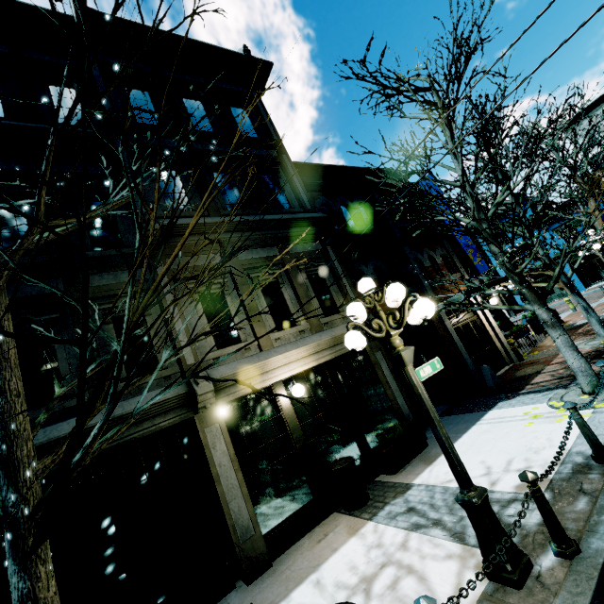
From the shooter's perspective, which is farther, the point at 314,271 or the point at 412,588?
the point at 314,271

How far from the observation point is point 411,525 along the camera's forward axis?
489 cm

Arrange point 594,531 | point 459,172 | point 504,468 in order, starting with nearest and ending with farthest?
point 594,531 < point 504,468 < point 459,172

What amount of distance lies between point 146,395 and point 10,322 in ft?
11.9

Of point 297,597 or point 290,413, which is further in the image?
point 290,413

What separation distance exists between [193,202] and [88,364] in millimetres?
4707

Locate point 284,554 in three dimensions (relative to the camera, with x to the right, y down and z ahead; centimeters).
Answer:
(-33, 474, 568)

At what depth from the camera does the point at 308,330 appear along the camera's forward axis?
817 centimetres

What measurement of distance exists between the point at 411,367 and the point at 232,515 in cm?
443

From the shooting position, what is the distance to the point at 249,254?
8156mm

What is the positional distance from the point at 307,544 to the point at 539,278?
35.4m

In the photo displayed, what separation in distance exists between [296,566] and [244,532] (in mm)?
1069

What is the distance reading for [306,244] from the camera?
9.30 m

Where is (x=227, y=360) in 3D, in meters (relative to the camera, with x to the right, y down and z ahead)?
(-1.67, 1.33, 6.81)

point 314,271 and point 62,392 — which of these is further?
point 314,271

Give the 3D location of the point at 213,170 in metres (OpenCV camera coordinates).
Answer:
(-2.61, -3.89, 8.93)

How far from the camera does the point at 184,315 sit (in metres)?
6.58

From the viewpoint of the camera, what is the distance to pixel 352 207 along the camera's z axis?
11.9m

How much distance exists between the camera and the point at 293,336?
25.9 feet

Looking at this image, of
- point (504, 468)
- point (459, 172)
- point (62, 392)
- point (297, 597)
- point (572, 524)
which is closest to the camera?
point (62, 392)

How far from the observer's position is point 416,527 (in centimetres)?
479

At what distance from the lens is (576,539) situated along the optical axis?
338 cm

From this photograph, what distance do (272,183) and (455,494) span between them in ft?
30.7
